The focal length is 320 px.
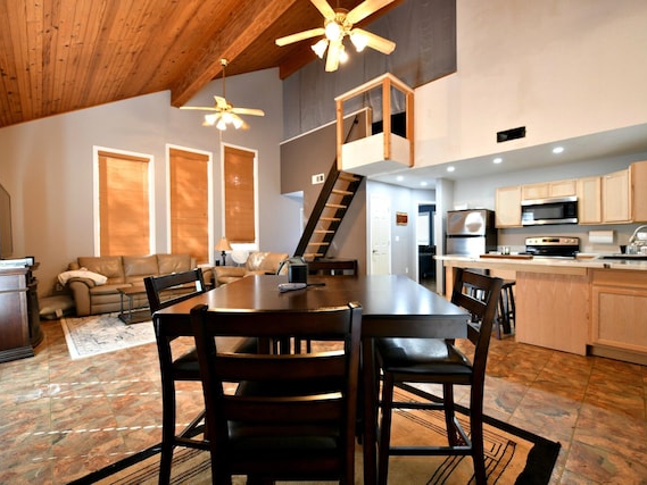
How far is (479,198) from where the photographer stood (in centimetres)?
579

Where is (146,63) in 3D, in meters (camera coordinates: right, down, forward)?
(-2.61, -2.65, 4.69)

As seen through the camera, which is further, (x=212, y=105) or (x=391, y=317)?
(x=212, y=105)

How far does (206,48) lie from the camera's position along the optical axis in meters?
4.92

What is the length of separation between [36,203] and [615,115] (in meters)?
7.79

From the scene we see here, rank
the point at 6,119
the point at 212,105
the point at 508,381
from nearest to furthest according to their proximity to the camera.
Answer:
the point at 508,381 → the point at 6,119 → the point at 212,105

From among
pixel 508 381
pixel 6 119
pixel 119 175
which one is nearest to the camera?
pixel 508 381

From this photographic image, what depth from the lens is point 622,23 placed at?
3201 mm

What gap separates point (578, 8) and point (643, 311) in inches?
128

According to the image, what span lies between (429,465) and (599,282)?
242 cm

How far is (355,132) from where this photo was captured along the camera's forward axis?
624 cm

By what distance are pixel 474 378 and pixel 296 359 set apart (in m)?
0.87

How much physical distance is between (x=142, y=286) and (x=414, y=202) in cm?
579

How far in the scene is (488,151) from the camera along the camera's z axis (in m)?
4.23

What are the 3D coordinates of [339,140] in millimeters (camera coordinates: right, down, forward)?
(270, -1729, 5370)

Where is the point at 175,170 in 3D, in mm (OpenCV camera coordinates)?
(-2974, -1440, 6412)

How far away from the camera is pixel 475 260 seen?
3.56 metres

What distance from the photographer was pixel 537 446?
1.64 m

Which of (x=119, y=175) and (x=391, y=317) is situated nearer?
(x=391, y=317)

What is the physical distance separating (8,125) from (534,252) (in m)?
8.34

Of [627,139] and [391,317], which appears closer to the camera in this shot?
[391,317]

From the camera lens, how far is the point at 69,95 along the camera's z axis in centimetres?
469

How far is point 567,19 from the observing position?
3515mm
